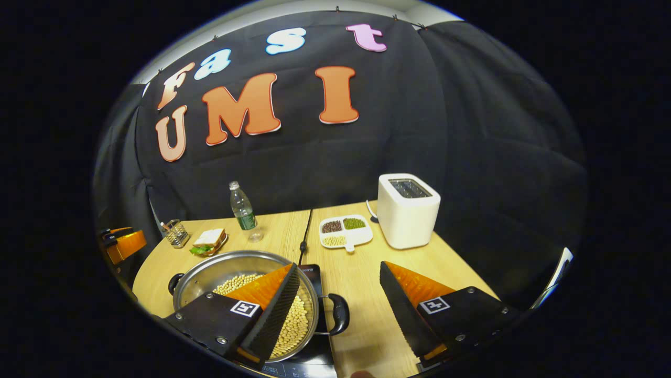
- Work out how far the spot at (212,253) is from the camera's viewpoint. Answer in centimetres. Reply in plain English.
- I'd say 42.1 cm.
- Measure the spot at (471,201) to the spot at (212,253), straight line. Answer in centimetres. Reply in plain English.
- roughly 111.5 cm
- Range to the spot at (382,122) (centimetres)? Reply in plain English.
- 64.7 cm, roughly.
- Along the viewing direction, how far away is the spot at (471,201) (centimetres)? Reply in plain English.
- Close to 61.3 cm.
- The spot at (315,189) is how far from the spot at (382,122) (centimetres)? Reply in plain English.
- Roughly 44.9 cm.
